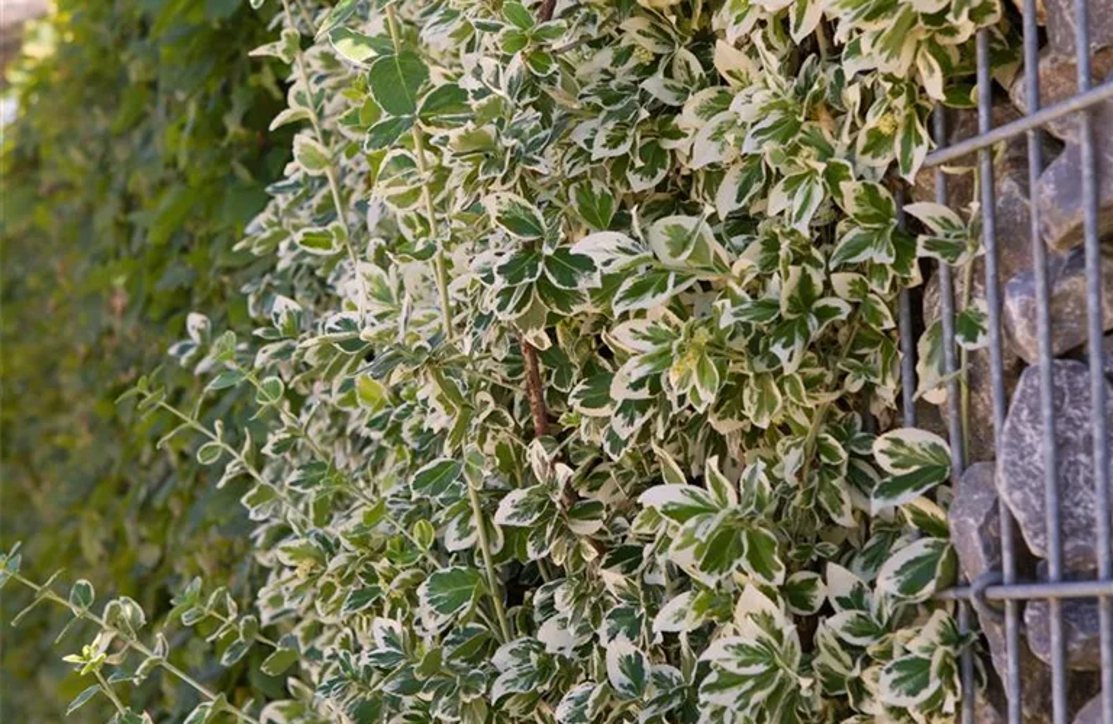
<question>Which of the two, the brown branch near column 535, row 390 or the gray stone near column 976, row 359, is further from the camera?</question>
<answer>the brown branch</answer>
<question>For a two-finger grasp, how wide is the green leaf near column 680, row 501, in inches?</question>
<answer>0.7in</answer>
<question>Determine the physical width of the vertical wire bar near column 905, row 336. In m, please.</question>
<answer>0.005m</answer>
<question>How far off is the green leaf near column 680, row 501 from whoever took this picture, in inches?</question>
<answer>44.2in</answer>
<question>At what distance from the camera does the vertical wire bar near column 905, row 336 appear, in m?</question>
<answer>1.119m</answer>
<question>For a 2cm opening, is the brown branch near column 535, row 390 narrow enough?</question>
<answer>yes</answer>
